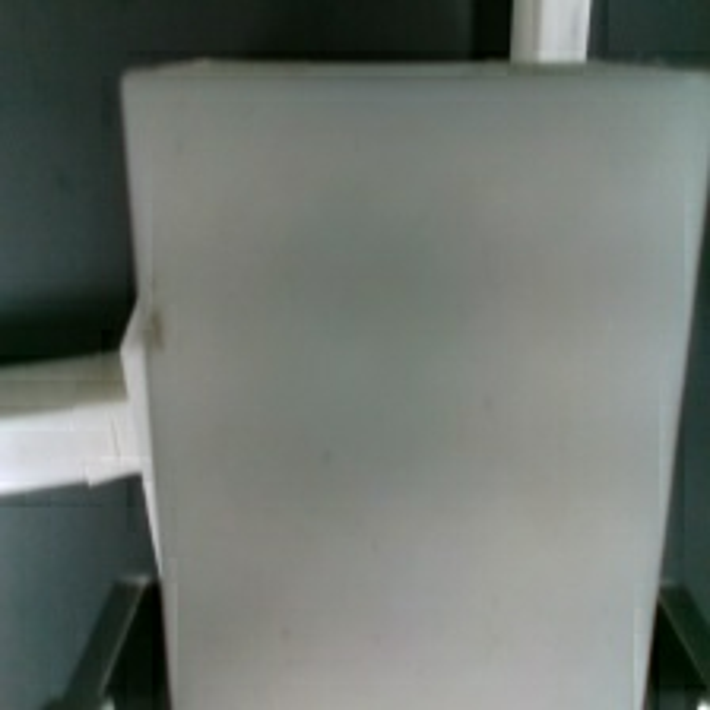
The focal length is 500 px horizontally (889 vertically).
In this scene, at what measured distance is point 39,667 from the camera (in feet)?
0.910

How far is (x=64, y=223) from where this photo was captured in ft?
0.736

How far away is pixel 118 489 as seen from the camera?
0.257 meters

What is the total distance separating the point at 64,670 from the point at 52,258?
13.7cm

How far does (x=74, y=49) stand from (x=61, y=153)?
0.087 ft

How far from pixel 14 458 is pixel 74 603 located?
0.257 ft

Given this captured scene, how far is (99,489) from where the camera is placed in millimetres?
256

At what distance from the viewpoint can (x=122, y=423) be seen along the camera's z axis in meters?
0.219

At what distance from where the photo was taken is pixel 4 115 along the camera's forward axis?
210 mm

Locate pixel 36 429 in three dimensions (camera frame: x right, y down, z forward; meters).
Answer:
(-0.135, 0.019, 0.210)

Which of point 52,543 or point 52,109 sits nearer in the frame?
point 52,109

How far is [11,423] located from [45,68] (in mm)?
84

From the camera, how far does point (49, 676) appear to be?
28.0 cm

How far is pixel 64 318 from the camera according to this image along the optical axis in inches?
9.21

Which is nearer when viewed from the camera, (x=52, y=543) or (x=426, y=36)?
(x=426, y=36)

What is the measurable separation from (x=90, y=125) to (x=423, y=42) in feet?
0.478

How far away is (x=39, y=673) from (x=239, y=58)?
0.729ft

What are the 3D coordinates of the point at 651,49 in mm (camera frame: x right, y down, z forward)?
(135, -79, 233)

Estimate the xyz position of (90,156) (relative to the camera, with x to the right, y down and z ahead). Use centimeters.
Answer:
(-11.7, -4.7, 21.9)

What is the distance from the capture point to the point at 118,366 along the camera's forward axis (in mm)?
234

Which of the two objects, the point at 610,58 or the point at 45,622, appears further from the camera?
the point at 45,622
